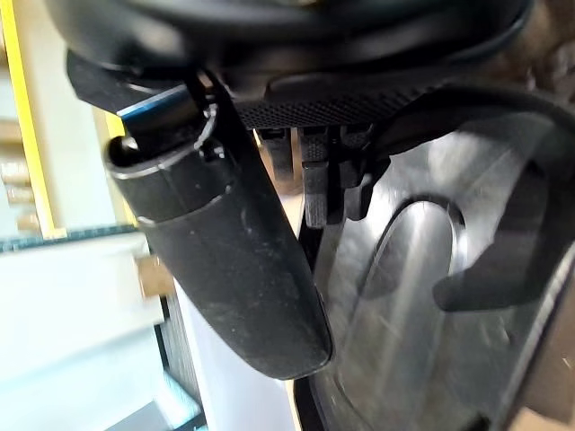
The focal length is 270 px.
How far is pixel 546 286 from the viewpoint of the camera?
0.335 feet

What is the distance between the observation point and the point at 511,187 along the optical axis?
11.1 cm

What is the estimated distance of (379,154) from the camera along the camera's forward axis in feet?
0.344

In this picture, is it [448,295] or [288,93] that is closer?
[288,93]

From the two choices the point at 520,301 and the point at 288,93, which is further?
the point at 520,301

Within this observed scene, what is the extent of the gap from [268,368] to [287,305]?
0.091 ft

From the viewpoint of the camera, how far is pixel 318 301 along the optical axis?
79 mm

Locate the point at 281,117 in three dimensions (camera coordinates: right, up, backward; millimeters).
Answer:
(-1, 26, -65)

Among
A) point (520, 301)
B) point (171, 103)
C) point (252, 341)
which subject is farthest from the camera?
point (520, 301)

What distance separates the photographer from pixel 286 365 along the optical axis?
0.269 ft

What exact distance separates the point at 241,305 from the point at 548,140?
4.96 inches

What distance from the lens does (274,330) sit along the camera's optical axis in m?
0.073

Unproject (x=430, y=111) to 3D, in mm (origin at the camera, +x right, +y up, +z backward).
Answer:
(55, 43, -103)

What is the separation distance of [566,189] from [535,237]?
0.020 m

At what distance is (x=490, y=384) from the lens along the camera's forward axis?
0.380ft

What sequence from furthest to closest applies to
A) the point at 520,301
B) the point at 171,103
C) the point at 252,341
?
1. the point at 520,301
2. the point at 252,341
3. the point at 171,103

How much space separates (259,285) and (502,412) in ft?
0.410

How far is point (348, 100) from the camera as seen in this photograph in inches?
2.29

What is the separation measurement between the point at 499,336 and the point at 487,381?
0.021m

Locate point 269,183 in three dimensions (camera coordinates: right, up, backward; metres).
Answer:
(-0.004, 0.010, -0.063)

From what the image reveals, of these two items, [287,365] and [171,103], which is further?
[287,365]

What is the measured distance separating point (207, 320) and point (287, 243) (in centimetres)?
3.0

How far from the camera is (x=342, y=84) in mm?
52
